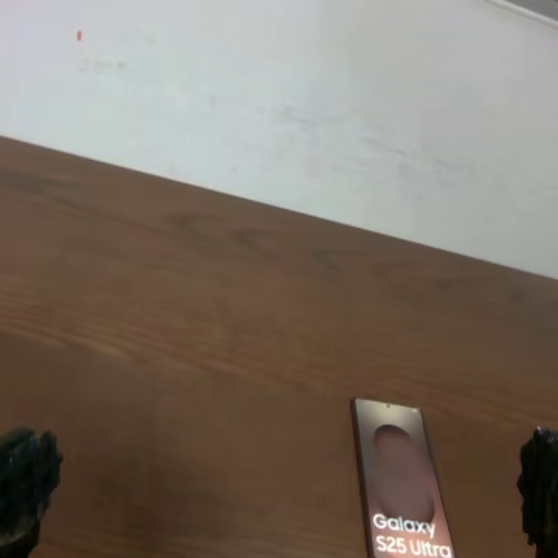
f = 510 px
1. Compute the lateral displacement of the phone at (406, 532) from the center of the fingertips. Give it in centimetres. Answer in a sentence.
Measured left/right from the fingertips, the phone at (406, 532) sits 10 cm right.
